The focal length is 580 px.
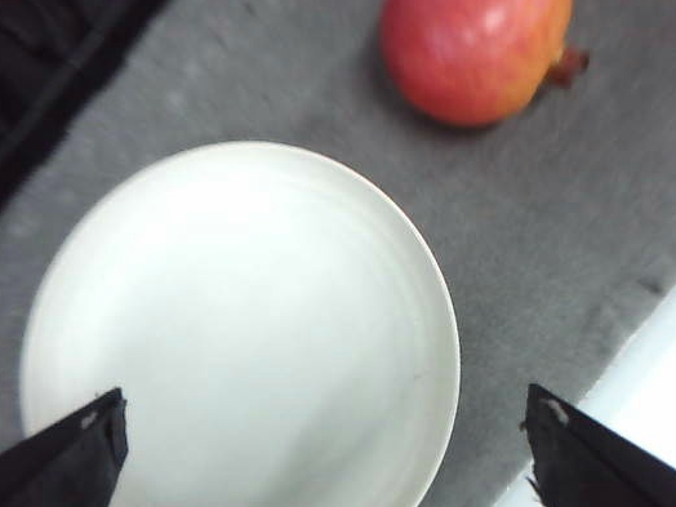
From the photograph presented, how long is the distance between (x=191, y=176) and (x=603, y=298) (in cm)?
20.2

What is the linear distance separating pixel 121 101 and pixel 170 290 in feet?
0.388

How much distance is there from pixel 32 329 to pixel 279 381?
4.87 inches

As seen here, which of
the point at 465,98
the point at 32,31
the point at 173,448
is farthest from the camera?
the point at 32,31

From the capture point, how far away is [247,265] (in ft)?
0.955

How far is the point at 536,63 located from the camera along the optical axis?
0.248 m

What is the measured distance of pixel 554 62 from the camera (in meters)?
0.257

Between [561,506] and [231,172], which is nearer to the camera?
[561,506]

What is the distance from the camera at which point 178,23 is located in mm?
338

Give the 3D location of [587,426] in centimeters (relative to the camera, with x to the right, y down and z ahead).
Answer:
(4.5, 3.1, 10.7)

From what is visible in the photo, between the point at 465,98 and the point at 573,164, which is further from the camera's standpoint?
the point at 573,164

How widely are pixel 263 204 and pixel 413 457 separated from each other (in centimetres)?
13.8

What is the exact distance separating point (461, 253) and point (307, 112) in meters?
0.110

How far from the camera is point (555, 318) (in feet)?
0.871

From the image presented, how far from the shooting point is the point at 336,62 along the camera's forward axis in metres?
0.314

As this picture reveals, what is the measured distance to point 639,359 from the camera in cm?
25.6

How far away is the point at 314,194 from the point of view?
0.928 feet

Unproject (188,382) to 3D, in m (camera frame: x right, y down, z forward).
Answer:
(-0.072, 0.063, 0.283)

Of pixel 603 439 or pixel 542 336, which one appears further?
pixel 542 336

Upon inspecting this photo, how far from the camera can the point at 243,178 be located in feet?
0.954

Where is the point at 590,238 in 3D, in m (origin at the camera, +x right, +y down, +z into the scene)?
(0.115, -0.007, 0.270)

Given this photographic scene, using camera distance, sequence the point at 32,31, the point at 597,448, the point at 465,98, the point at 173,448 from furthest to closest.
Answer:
1. the point at 32,31
2. the point at 173,448
3. the point at 465,98
4. the point at 597,448

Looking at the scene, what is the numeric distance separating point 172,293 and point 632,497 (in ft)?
0.801
